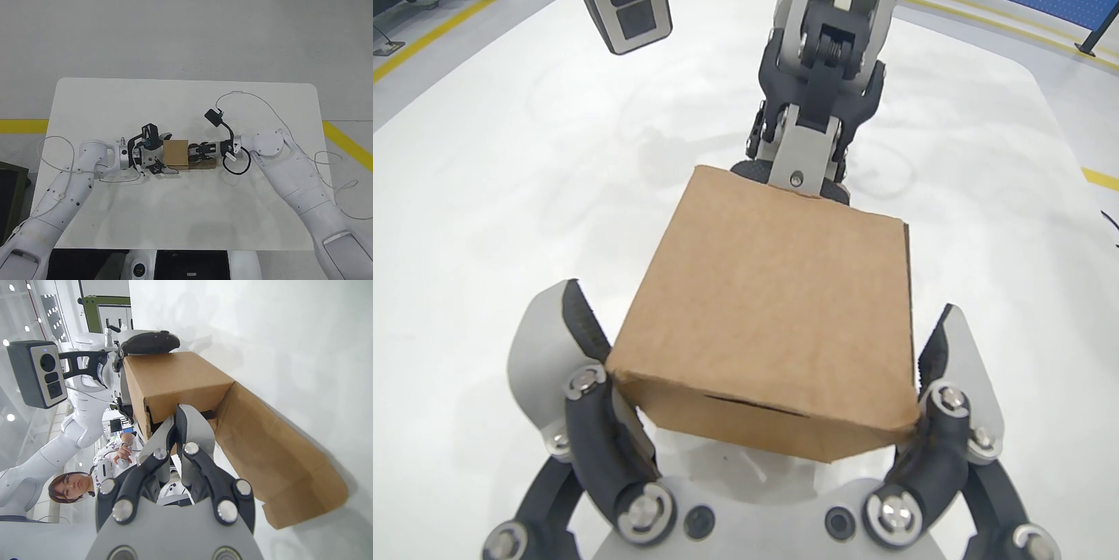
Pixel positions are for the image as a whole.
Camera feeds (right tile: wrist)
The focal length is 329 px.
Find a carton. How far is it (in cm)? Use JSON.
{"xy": [779, 308], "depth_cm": 9.1}
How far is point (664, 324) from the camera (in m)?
0.083
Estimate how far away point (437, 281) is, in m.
0.162
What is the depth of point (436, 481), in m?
0.120
